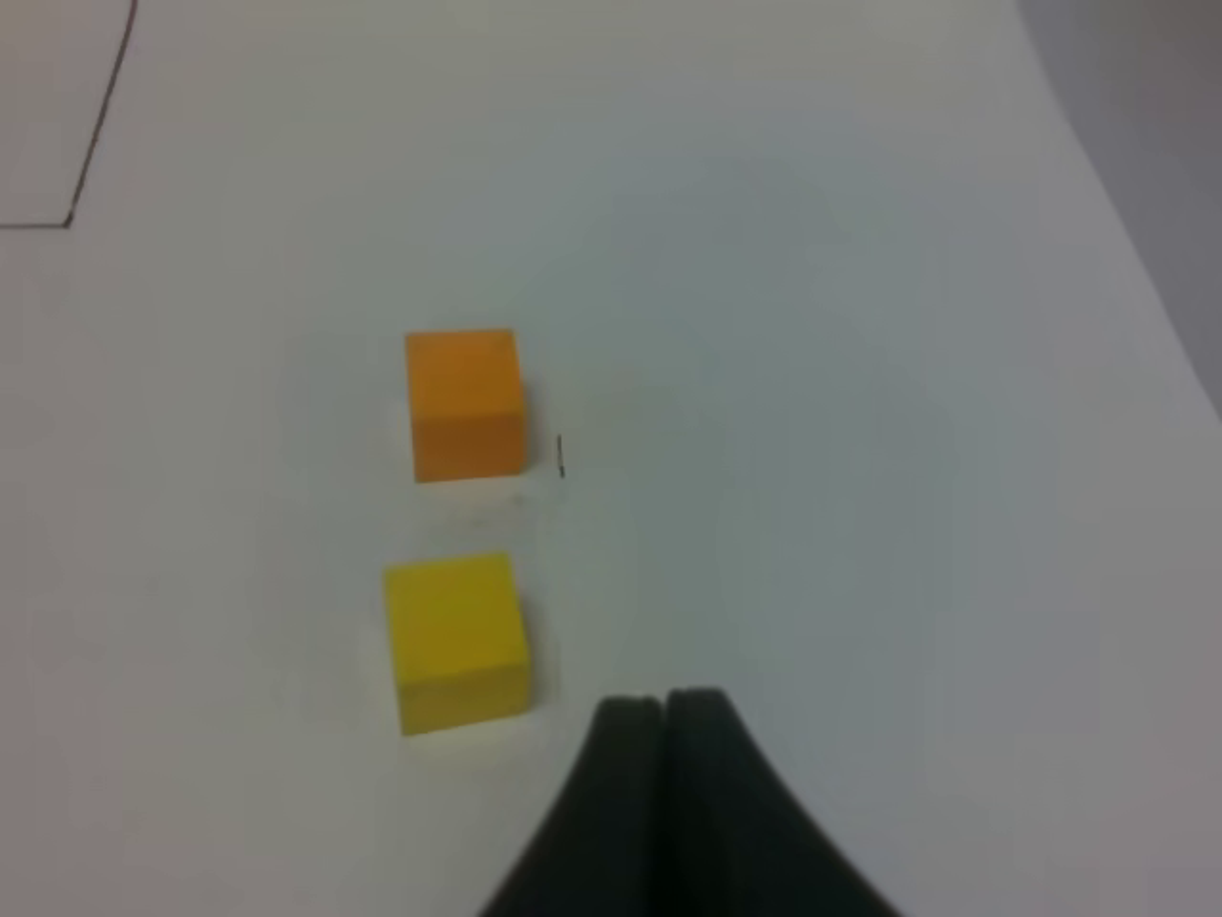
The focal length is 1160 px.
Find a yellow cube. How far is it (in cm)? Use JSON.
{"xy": [455, 640], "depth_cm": 36.1}
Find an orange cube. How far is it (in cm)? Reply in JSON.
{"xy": [464, 402], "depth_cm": 41.6}
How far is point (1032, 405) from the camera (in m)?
0.508
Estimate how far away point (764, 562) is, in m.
0.440
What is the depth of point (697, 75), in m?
0.636
